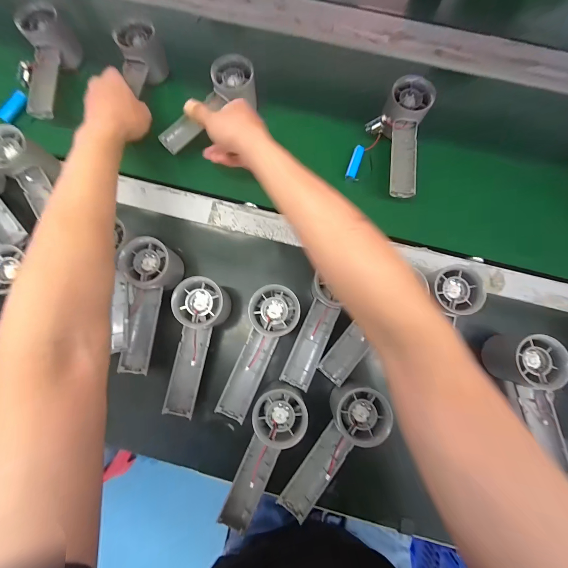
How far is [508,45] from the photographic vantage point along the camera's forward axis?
0.402m

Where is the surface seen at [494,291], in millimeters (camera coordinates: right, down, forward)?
(285, 11, 348)

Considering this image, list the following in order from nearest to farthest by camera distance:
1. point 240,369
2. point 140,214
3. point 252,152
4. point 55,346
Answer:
1. point 55,346
2. point 252,152
3. point 240,369
4. point 140,214

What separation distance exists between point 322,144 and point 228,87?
0.600 feet

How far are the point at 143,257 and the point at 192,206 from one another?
10.5 cm

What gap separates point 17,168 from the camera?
0.324 m

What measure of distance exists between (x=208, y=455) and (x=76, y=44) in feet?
2.081

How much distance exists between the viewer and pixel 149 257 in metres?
0.313

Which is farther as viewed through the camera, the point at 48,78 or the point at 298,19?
the point at 298,19

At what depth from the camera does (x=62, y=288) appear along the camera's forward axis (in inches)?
7.92

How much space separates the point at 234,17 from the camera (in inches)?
16.68

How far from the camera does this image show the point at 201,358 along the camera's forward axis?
1.007 ft

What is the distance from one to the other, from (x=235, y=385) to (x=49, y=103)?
0.469 metres

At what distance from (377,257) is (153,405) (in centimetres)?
30.5

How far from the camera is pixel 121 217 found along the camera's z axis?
0.359m

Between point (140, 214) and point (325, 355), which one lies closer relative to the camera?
point (325, 355)

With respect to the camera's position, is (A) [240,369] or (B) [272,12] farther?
(B) [272,12]

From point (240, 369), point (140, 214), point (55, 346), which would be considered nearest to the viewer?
point (55, 346)

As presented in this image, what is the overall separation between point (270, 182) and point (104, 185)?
165mm

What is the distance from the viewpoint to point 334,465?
0.932ft

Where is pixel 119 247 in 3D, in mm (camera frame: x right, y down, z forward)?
(-192, -43, 302)

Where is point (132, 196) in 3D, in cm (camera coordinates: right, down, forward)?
(-21.3, -12.3, 36.4)

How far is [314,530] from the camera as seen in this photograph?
16.32 inches
